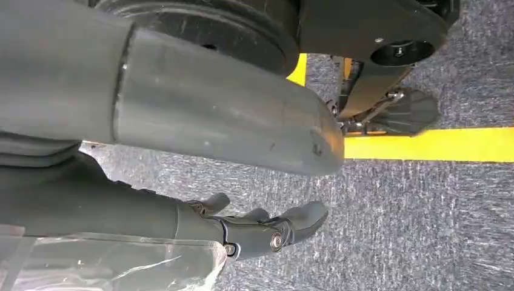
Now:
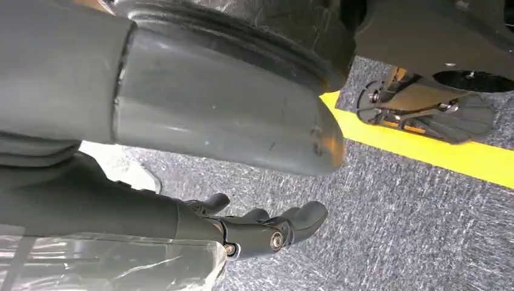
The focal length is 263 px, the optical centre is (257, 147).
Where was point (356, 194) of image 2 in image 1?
[344, 208]
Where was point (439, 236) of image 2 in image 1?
[431, 224]
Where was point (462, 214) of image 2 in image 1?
[443, 197]
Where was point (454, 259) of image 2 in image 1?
[452, 243]
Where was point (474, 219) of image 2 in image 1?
[455, 198]
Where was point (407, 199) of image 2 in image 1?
[391, 198]
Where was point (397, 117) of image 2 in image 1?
[359, 124]
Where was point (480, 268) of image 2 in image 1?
[478, 243]
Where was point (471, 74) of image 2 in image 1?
[400, 52]
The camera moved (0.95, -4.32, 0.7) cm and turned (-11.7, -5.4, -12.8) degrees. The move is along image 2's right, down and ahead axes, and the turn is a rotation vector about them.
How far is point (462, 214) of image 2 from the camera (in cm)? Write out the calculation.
Match in image 1: (443, 197)
Lens distortion: small
Without the rotation = (443, 197) rotated by (11.7, 5.4, 12.8) degrees = (465, 189)
Shift in y = 189 - 214 = -25 px
Pixels from centre = 189 - 147 = 42 px
Depth = (focal length · move down - pixels from centre · move ahead) / shift = (263 · (-4.32) - 42 · 0.7) / (-25) = (-1136.16 - 29.4) / (-25) = -1165.56 / (-25) = 46.6 cm
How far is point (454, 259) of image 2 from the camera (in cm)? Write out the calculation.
Match in image 1: (452, 243)
Lens distortion: small
Without the rotation = (452, 243) rotated by (11.7, 5.4, 12.8) degrees = (456, 233)
Shift in y = 233 - 259 = -26 px
Pixels from centre = 233 - 147 = 86 px
Depth = (focal length · move down - pixels from centre · move ahead) / shift = (263 · (-4.32) - 86 · 0.7) / (-26) = (-1136.16 - 60.2) / (-26) = -1196.36 / (-26) = 46.0 cm
